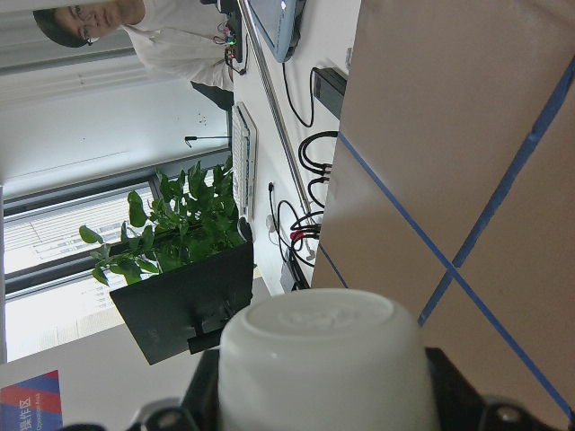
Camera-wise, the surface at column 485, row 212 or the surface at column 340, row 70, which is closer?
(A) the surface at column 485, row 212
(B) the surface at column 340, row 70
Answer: (A) the surface at column 485, row 212
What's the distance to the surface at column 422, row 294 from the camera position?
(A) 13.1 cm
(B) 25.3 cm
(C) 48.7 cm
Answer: (C) 48.7 cm
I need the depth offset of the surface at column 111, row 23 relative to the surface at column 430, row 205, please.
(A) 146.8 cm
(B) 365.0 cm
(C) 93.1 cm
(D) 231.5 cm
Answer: (C) 93.1 cm
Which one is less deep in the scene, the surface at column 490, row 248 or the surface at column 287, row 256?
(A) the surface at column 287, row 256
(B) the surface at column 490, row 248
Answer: (B) the surface at column 490, row 248
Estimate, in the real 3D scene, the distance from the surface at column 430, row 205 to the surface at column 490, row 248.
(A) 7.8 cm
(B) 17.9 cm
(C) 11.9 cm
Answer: (A) 7.8 cm
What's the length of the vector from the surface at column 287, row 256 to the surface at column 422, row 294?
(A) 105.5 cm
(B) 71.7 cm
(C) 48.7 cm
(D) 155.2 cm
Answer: (B) 71.7 cm
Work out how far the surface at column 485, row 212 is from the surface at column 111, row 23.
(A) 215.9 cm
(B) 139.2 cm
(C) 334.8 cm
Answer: (B) 139.2 cm
